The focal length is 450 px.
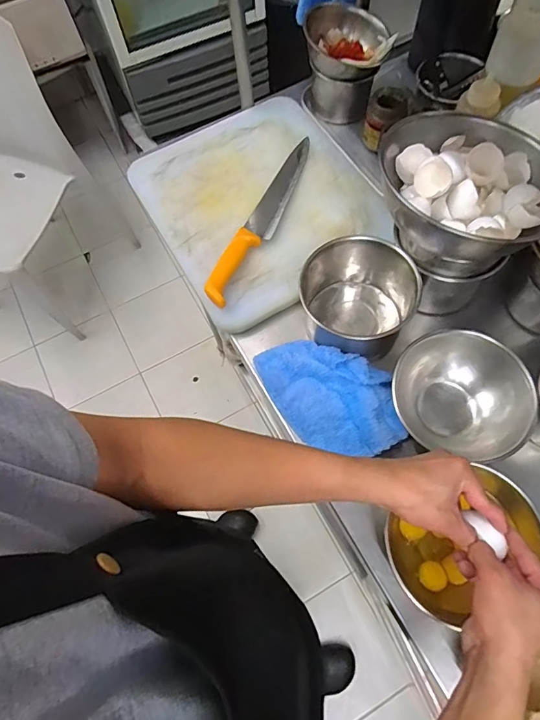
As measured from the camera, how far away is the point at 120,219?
1.810 m

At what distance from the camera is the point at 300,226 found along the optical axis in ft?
2.334

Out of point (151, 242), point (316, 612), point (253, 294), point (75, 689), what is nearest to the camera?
point (75, 689)

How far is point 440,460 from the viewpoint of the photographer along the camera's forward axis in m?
0.418

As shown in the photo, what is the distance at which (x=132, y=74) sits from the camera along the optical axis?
153.7 centimetres

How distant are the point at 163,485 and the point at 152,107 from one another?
1.707m

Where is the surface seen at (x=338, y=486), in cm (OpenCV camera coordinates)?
(6.1, 11.2, 39.3)

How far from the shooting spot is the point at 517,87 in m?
0.615

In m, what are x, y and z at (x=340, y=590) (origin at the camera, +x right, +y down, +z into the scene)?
(0.199, 0.648, 1.251)

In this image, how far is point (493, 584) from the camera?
1.226 ft

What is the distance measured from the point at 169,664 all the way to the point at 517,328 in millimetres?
655

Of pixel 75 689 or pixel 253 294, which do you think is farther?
pixel 253 294

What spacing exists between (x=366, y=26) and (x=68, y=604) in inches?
35.80

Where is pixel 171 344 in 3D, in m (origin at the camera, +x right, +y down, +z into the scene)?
(-0.351, -0.056, 1.582)

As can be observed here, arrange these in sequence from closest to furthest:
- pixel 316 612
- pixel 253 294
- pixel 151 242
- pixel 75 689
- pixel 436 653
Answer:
1. pixel 75 689
2. pixel 436 653
3. pixel 253 294
4. pixel 316 612
5. pixel 151 242

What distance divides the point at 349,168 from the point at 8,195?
1.111 m

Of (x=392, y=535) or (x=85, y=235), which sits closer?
(x=392, y=535)

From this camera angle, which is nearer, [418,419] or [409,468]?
[409,468]

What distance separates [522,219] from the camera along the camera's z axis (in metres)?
0.520

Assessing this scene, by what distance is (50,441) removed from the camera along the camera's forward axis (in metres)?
0.277

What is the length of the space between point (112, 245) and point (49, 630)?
5.903 feet

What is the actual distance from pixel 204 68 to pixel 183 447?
1676 millimetres

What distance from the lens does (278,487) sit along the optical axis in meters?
0.386
